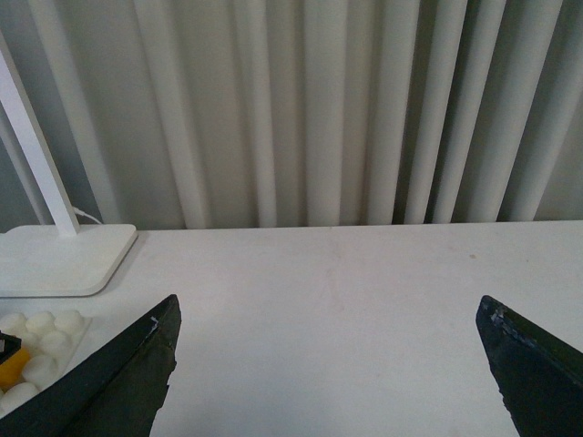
Looking through the camera, the pleated curtain located at (319,109) is about 54.5cm away.
Looking through the camera, the yellow block located at (14,367) is about 34.6cm away.
Looking through the camera, the spot at (218,16) is about 50.5cm away.
Looking through the camera, the spot at (412,103) is about 56.0cm away.
Looking through the camera, the spot at (143,344) is about 7.8cm away.
